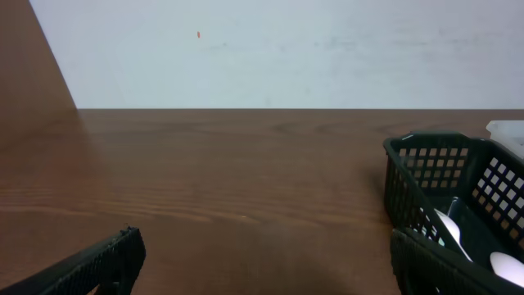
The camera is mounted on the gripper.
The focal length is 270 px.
Please tell me the depth of the white spoon at pixel [508, 267] as seen from the camera. (Unit: cm) Tell me briefly.
24.5cm from the camera.
Left or right of the claw is the white spoon at pixel [508, 267]? Tell me briefly.
Pretty sure it's right.
What forward advance puts the fingertips level with the white bin at pixel [506, 130]? (Unit: cm) Tell me briefly.
The white bin at pixel [506, 130] is 23.9cm ahead.
The white bin at pixel [506, 130]: left or right of the hand? Tell me briefly.
Right, as far as I can tell.
Is it an upward or downward move in the gripper's image to point at the white spoon at pixel [508, 267]? Tell me briefly.
Move the hand down.
